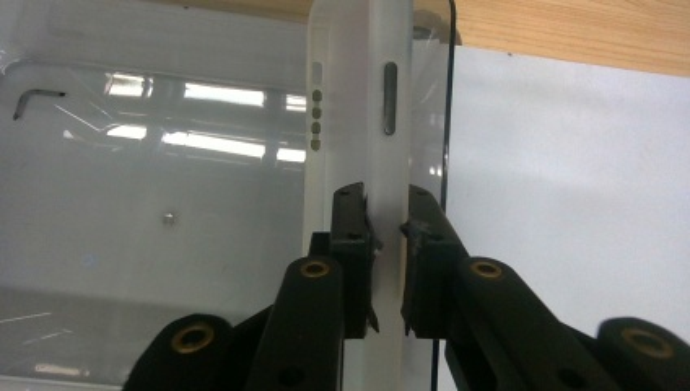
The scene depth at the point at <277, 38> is 21.1cm.
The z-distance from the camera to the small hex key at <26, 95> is 19.6cm.
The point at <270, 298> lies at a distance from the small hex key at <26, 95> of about 17.7cm.
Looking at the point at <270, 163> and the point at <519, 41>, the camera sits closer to the point at <270, 163>.
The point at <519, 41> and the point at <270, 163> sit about 19.0cm from each other.
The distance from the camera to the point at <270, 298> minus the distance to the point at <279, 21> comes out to -3.1cm.
